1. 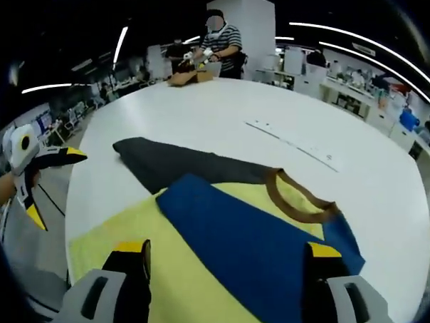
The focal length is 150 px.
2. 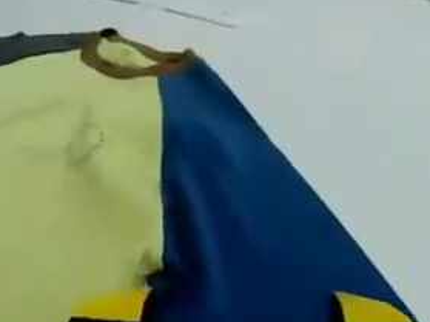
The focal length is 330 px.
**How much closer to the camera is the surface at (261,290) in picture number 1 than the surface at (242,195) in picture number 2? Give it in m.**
0.077 meters

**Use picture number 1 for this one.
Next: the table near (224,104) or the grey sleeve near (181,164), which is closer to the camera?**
the grey sleeve

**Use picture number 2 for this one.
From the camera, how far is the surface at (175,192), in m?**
approx. 0.188 meters

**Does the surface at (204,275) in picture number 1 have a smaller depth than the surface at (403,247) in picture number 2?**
yes

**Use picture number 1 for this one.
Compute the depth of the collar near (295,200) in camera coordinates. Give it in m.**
approx. 0.204 meters

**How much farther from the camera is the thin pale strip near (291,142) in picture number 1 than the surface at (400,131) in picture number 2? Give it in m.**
0.088 meters

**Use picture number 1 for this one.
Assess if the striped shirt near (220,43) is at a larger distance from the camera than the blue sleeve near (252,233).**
yes

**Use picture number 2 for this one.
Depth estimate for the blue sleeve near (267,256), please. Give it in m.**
approx. 0.165 meters

